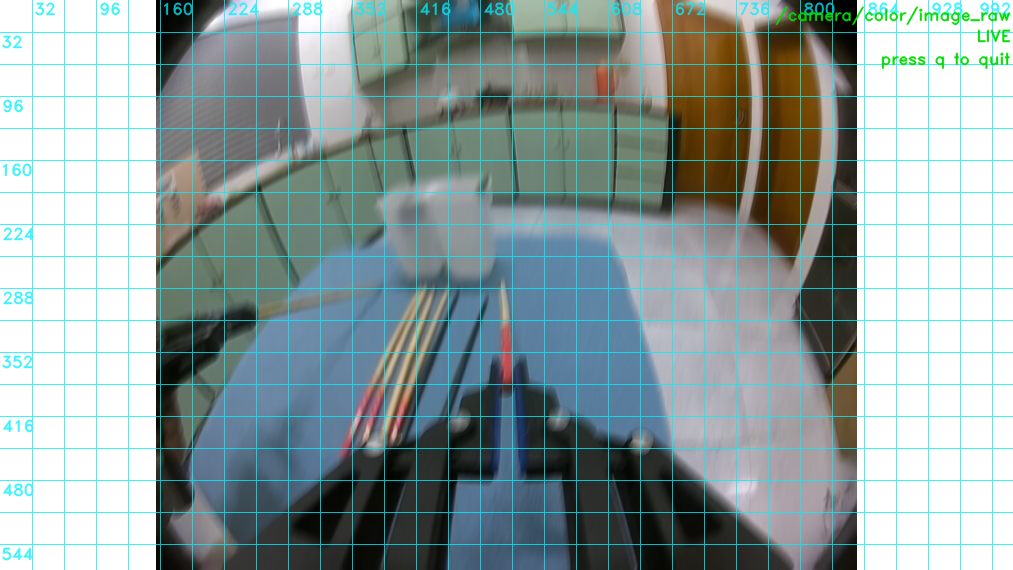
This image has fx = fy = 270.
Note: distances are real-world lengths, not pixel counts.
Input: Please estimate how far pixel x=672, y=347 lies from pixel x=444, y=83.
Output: approximately 2.75 m
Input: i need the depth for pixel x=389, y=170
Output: approximately 1.81 m
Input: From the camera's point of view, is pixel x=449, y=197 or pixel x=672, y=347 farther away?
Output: pixel x=672, y=347
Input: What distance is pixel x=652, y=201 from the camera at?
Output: approximately 1.66 m
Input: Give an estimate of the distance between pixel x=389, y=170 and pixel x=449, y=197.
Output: approximately 1.97 m
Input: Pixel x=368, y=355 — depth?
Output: approximately 0.27 m
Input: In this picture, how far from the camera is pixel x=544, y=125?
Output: approximately 1.57 m
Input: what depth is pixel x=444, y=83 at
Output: approximately 1.91 m
